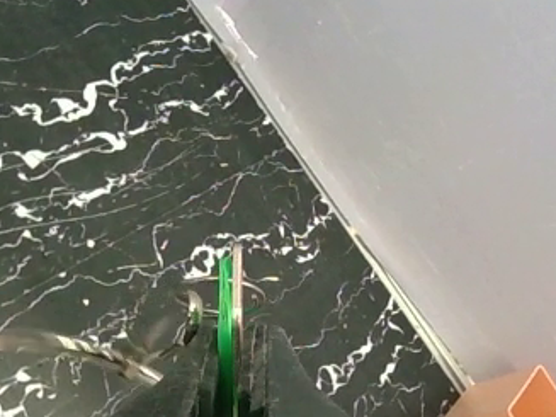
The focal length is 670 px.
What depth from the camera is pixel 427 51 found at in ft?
2.02

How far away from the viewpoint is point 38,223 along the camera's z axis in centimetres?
50.3

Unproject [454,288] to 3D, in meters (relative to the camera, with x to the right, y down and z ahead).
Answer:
(0.184, 0.083, 0.691)

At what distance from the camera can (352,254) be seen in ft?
2.26

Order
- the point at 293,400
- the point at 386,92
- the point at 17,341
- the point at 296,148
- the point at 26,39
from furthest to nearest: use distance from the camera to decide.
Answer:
1. the point at 296,148
2. the point at 386,92
3. the point at 26,39
4. the point at 17,341
5. the point at 293,400

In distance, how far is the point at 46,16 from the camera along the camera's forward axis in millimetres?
591

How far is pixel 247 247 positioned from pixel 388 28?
239mm

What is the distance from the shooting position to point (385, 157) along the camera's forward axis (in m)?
0.68

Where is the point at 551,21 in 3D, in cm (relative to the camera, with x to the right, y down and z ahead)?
(22.1, -15.0, 55.0)

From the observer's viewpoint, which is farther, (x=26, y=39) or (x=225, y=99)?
(x=225, y=99)

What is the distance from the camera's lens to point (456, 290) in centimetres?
69.1

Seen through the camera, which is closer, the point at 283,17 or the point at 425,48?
the point at 425,48

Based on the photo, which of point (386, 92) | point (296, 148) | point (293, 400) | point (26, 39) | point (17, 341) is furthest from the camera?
point (296, 148)

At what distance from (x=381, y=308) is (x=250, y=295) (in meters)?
0.16

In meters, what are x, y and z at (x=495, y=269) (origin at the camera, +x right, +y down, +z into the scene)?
(0.214, 0.061, 0.657)

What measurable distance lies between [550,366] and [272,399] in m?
0.65

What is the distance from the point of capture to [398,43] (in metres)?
0.63

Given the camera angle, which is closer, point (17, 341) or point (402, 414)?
point (17, 341)

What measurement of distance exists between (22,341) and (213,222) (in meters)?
0.20

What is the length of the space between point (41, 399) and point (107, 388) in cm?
4.9

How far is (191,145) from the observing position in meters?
0.62

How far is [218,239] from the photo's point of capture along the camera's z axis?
0.60 metres

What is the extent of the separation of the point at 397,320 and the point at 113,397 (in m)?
0.32
